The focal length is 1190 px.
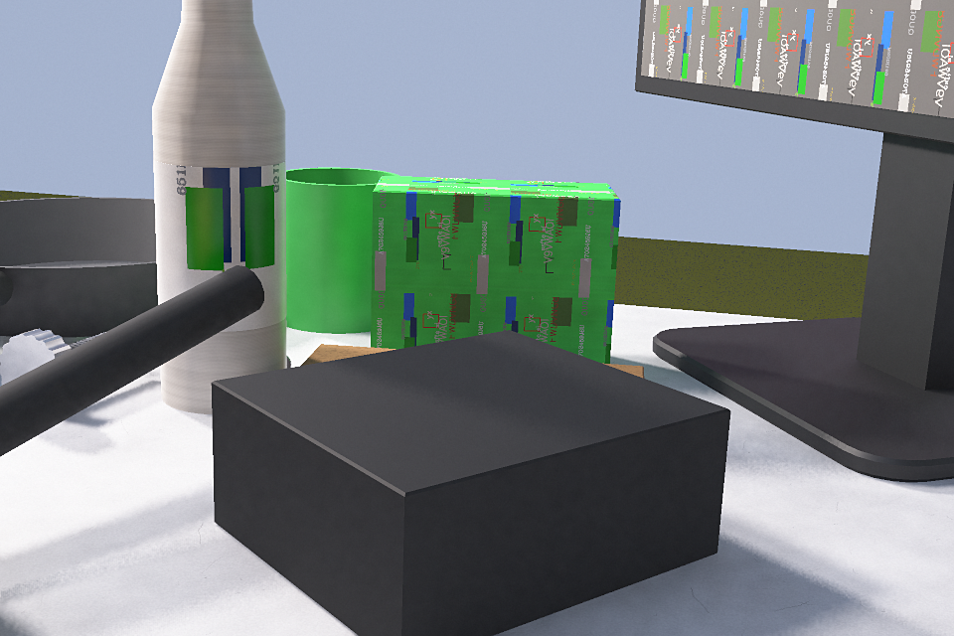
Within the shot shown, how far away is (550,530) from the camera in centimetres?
37.1

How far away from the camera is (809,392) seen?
586 mm

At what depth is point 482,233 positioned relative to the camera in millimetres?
602

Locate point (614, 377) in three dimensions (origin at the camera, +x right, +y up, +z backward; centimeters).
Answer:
(5.2, -2.2, -44.5)

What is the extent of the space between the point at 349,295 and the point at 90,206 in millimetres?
269

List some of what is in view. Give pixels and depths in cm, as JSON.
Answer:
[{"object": "box", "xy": [465, 481], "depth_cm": 34.4}]

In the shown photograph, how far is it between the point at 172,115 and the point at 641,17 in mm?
419

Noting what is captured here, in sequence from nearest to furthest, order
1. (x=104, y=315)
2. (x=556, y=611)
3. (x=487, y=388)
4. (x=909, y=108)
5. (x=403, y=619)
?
(x=403, y=619)
(x=556, y=611)
(x=487, y=388)
(x=909, y=108)
(x=104, y=315)

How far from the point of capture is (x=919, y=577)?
0.416 meters

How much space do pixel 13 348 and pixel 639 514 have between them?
0.305 meters

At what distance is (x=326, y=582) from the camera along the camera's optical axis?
0.374 m

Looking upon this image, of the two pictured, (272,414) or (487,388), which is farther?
(487,388)

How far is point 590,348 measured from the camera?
2.025ft

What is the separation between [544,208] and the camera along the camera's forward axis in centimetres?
59.9

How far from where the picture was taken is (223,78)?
1.706 feet

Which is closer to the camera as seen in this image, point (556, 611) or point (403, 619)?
point (403, 619)

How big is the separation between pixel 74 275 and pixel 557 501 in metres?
0.371

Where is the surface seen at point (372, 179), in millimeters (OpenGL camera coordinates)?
(-65, 86, -740)
